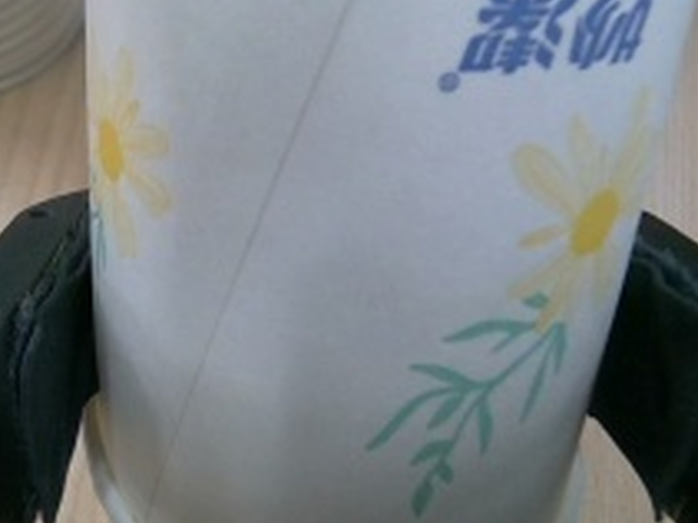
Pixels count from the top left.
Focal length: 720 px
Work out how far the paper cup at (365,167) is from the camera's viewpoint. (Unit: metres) 0.058 m
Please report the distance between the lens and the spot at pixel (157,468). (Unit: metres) 0.079 m
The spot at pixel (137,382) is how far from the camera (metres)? 0.076 m
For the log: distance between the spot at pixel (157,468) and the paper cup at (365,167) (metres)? 0.044 m
